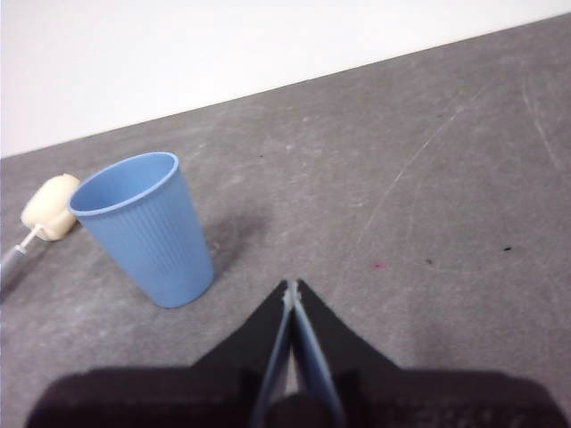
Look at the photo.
the cup at (134, 205) lateral offset from jaws (cm; use signs: + is left)	10.3
gripper advance to level with the cup at (134, 205) (cm)	13.2
